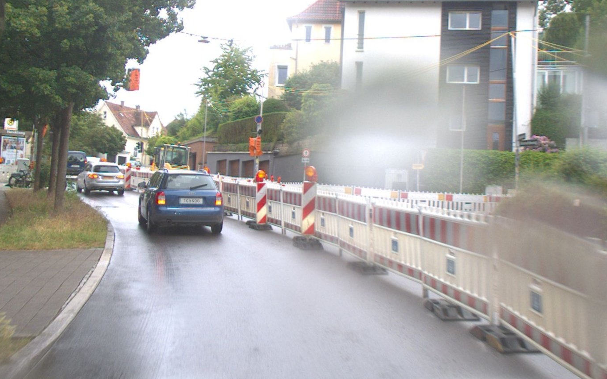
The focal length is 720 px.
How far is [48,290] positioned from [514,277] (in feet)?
17.6

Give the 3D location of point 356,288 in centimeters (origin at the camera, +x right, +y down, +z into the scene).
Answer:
(69, 123, 931)

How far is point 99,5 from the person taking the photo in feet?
56.3

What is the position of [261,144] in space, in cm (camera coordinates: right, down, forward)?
(-225, -234, 3854)

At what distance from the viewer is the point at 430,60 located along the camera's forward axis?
127ft

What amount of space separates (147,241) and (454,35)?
27.6m

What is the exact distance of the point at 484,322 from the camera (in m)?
7.25

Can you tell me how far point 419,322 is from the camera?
24.4 ft

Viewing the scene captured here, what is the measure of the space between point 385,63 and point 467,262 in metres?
32.5

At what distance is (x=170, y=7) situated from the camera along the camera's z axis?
59.0 feet

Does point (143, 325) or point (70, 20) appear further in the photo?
point (70, 20)

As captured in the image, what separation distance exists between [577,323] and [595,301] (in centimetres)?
38

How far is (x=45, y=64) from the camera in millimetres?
16932

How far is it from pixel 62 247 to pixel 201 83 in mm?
65199

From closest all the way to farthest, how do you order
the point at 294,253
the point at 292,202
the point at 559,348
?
the point at 559,348 < the point at 294,253 < the point at 292,202

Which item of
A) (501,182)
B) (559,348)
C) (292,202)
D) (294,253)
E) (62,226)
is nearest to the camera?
(559,348)

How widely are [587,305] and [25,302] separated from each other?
5.76 meters

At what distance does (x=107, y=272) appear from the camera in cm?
1038

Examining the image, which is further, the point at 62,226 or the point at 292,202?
the point at 292,202

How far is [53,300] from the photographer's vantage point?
7919 mm

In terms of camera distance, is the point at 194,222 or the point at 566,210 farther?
the point at 566,210

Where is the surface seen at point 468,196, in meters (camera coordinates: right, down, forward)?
(7.64, 0.32, 33.02)

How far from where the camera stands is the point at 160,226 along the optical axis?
16.1 metres
